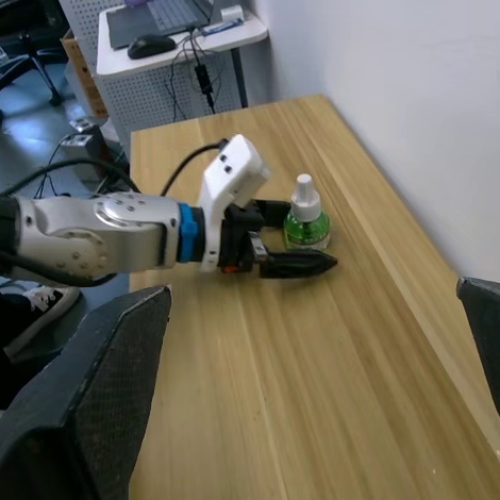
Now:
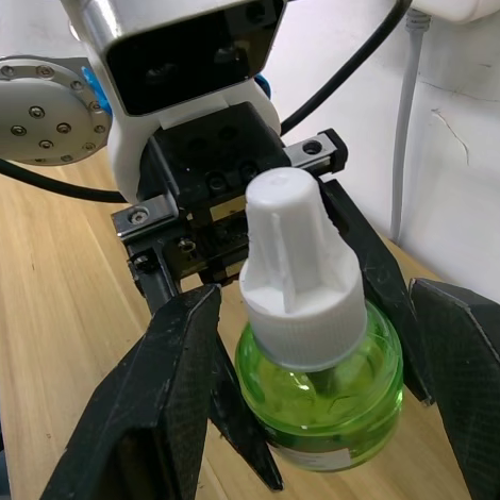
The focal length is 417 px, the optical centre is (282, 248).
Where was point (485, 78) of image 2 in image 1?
out of view
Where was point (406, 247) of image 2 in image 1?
out of view
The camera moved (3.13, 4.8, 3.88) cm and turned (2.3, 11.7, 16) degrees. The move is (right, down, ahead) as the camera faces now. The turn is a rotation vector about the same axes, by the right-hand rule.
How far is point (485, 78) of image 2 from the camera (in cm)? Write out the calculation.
Match in image 1: out of view, so can't triangulate
Estimated depth ≈ 22.6 cm
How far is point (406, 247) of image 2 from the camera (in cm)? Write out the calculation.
Match in image 1: out of view, so can't triangulate
Estimated depth ≈ 35.2 cm
